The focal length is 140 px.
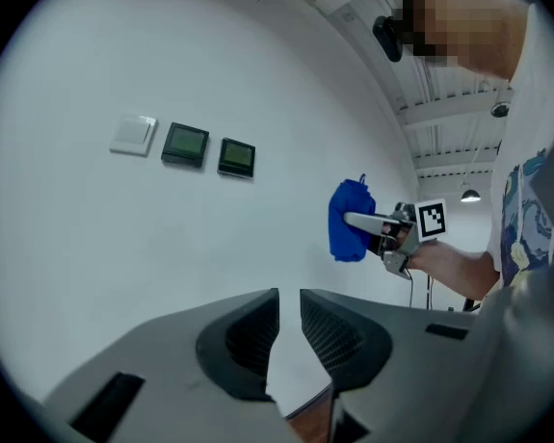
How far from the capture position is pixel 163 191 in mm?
257

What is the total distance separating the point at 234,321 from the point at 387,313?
0.079m

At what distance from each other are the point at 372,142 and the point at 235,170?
1047mm

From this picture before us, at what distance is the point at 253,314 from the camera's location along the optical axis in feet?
0.254

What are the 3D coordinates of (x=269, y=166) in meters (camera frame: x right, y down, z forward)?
(-0.023, -0.155, 0.392)

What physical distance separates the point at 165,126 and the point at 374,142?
4.013 feet

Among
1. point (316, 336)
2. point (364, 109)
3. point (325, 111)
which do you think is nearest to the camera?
point (316, 336)

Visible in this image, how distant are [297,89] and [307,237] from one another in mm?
581

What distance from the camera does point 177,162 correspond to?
0.858 feet

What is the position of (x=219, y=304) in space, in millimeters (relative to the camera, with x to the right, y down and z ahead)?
(-36, 51, 80)

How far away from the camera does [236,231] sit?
0.344m

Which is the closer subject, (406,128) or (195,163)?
(195,163)

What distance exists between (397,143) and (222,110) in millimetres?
2224

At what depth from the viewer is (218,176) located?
0.319 meters

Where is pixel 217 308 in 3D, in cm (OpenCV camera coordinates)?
(-3.5, 5.0, 7.5)

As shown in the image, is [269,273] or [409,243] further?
[269,273]

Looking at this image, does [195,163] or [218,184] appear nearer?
[195,163]

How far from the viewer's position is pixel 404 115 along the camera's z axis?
138.6cm

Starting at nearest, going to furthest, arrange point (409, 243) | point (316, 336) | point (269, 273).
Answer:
point (316, 336) → point (409, 243) → point (269, 273)

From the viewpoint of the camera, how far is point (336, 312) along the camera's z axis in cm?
6.9

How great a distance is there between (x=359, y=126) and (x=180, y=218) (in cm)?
104.8

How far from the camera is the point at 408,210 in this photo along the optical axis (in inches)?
8.13

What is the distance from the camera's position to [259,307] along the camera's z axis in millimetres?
84
